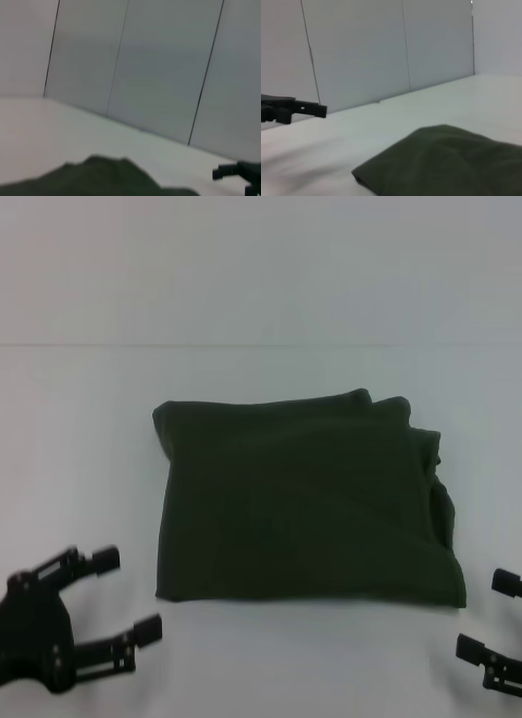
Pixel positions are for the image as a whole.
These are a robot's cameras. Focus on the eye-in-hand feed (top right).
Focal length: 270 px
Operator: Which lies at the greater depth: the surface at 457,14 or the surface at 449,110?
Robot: the surface at 457,14
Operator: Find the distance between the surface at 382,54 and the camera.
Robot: ~100.7 centimetres
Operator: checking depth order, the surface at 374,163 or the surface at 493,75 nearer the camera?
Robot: the surface at 374,163
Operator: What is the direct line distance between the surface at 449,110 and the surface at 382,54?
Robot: ~37.1 centimetres
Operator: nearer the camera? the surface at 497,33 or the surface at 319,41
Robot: the surface at 319,41
